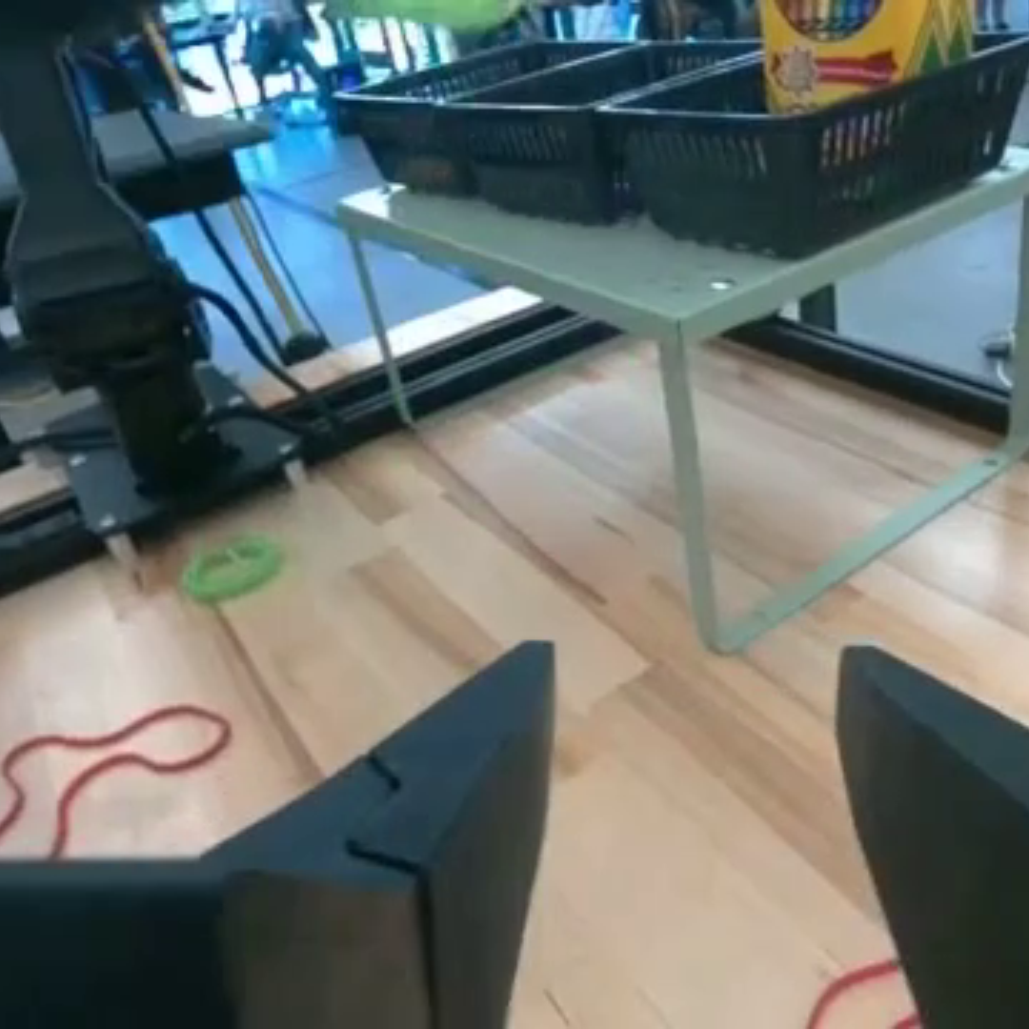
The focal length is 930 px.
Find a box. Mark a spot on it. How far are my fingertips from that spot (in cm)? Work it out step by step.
Where the fingertips would meet: at (717, 678), depth ≈ 10.9 cm
Box: at (816, 72), depth ≈ 37.6 cm
Ahead = object depth − fingertip depth = 37.6 − 10.9 = 26.7 cm
Right of the fingertips ≈ 6.6 cm
Down from the fingertips ≈ -20.1 cm
Total distance = √(ahead² + right² + down²) = √(26.7² + 6.6² + (-20.1)²) = 34.1 cm
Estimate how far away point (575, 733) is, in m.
0.37
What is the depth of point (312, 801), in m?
0.07
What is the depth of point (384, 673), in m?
0.42
